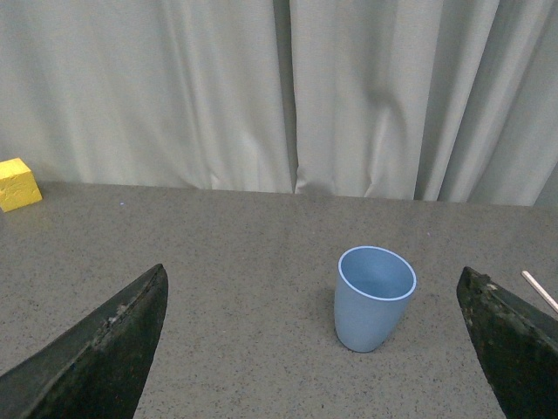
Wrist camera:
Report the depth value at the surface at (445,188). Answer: about 0.708 m
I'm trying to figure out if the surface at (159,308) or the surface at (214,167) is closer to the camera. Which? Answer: the surface at (159,308)
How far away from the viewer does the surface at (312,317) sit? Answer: about 0.429 m
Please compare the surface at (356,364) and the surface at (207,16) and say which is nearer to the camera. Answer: the surface at (356,364)
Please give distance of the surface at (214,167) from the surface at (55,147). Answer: about 0.289 m
